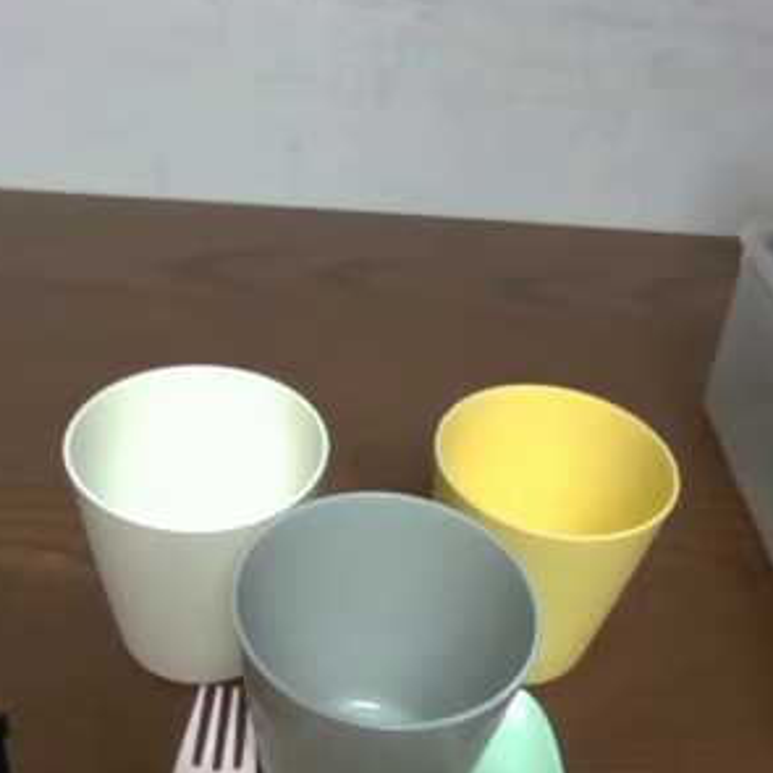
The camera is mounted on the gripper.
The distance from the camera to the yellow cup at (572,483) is 303mm.
